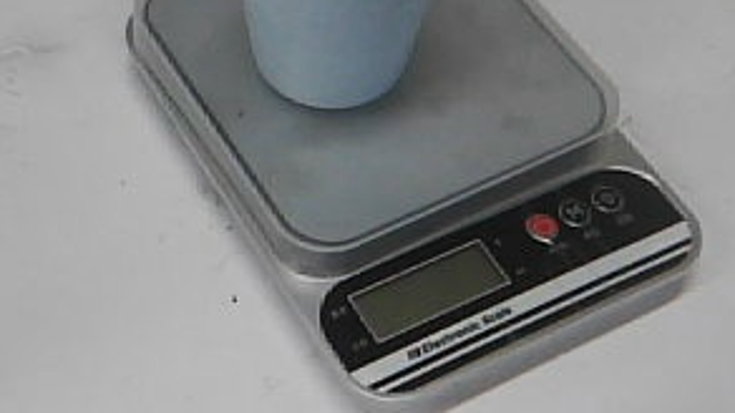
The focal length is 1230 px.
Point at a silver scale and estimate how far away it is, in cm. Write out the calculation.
Position in the image: (497, 172)
Opposite edges: (246, 241), (566, 39)
Size in pixels = sqrt((566 - 246)^2 + (241 - 39)^2) = 378 px
Physical size ≈ 14.7 cm
Depth = focal length * physical size / size in pixels = 1230 * 14.7 / 378 = 47.8 cm
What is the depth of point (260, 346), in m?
0.435
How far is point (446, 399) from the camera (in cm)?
42.2
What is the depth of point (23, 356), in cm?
42.9
